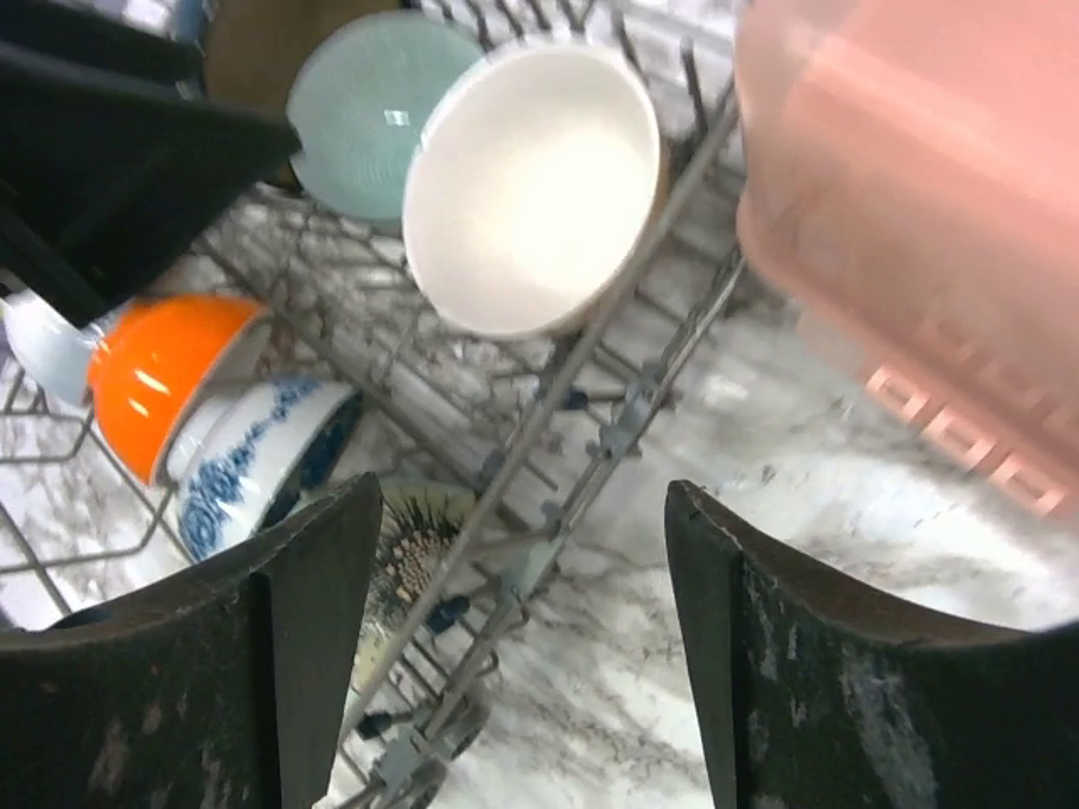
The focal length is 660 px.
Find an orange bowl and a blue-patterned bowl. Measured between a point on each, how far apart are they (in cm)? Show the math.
Orange bowl: at (186, 341), depth ≈ 32.6 cm
Blue-patterned bowl: at (272, 445), depth ≈ 28.4 cm
Difference in the image plane ≈ 7.8 cm
Depth difference = 32.6 - 28.4 = 4.2 cm
Straight-line distance = sqrt(difference in the image plane^2 + depth difference^2) = sqrt(7.8^2 + 4.2^2) = 8.9 cm
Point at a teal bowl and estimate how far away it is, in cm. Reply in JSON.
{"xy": [365, 93], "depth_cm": 34.4}
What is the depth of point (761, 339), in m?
0.315
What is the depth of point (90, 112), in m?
0.167
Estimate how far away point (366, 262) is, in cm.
42.4
